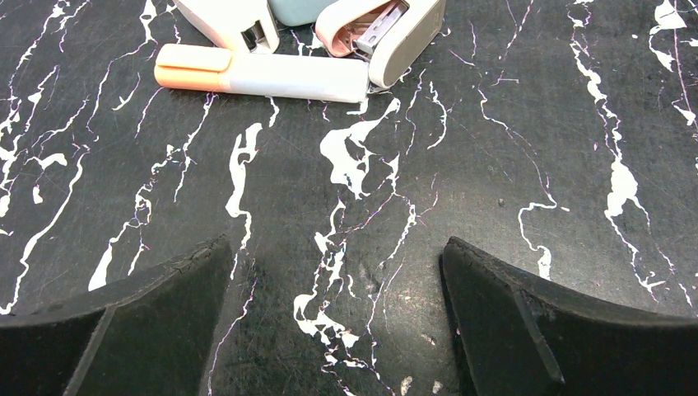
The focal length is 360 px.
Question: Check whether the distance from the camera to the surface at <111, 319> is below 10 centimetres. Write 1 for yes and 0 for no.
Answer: 1

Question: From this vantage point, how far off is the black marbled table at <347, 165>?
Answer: About 17.4 centimetres.

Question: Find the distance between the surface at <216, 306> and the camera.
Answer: About 13.0 centimetres.

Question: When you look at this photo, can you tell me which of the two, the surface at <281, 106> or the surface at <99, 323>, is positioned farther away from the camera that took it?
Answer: The surface at <281, 106>.

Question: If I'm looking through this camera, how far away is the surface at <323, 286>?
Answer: About 15.4 centimetres.

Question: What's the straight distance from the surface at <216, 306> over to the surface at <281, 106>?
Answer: About 10.9 centimetres.

